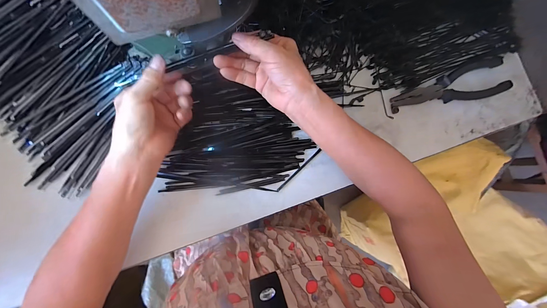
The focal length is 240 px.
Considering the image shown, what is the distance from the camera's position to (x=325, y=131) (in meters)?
0.28

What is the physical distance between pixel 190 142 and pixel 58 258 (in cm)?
18.1

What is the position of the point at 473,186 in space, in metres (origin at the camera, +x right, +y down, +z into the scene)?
(0.484, 0.080, 0.578)

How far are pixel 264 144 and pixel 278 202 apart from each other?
0.08m

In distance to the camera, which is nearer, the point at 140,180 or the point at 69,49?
the point at 140,180

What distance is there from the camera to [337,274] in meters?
0.24

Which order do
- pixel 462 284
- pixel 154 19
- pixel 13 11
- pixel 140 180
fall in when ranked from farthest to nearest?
1. pixel 13 11
2. pixel 140 180
3. pixel 462 284
4. pixel 154 19

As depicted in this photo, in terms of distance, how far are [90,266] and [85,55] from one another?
262 mm

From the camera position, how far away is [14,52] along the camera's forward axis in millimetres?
307

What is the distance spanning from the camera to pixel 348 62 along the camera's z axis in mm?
358

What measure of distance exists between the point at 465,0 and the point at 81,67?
583mm

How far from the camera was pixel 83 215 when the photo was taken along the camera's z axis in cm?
24.1

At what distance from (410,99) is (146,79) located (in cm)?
35.5

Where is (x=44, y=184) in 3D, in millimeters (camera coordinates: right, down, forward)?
(-298, 39, 311)

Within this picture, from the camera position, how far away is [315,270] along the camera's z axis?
243 millimetres

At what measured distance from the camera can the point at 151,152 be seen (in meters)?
0.25

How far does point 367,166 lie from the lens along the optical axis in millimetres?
282

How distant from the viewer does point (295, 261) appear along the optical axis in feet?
0.86

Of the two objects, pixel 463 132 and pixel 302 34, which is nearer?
pixel 302 34

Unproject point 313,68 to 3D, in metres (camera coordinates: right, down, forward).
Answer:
(0.059, -0.127, 0.353)

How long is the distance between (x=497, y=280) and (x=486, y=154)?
47.1 cm

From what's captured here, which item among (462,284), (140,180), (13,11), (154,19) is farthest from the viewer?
(13,11)

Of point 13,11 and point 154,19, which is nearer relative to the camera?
point 154,19
